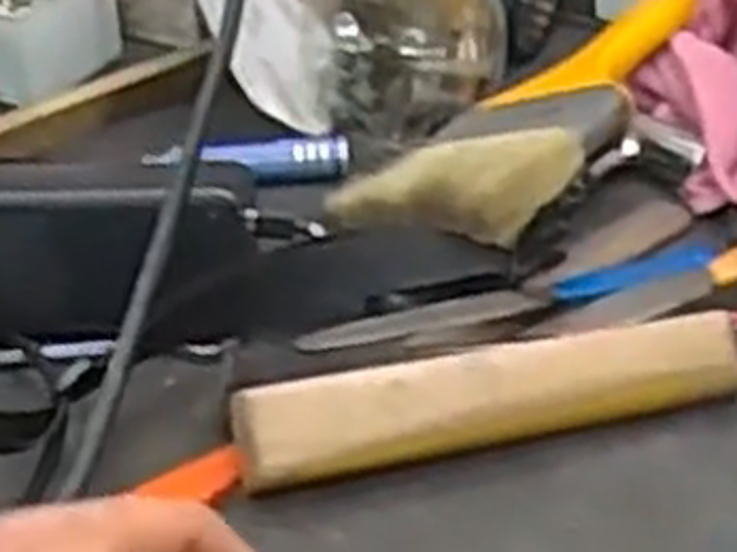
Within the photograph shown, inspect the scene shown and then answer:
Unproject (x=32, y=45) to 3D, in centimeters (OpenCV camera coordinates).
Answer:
(-15.4, -10.6, 73.9)

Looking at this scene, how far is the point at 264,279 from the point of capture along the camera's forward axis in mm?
597

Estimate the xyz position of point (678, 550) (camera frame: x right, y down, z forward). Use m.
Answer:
(0.101, 0.089, 0.503)

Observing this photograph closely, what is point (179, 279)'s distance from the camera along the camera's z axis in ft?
1.865

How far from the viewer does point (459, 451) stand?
544mm

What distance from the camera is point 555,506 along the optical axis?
1.739 feet

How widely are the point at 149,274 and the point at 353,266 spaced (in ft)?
0.405

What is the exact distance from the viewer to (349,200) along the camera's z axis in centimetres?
65.3

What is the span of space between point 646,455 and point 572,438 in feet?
0.094

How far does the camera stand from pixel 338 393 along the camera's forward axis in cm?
52.2

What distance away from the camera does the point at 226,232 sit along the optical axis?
1.907ft

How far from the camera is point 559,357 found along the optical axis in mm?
535

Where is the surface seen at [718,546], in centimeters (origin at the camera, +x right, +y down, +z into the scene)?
(11.4, 8.8, 50.1)

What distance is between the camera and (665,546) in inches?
19.91

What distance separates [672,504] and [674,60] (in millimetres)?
252
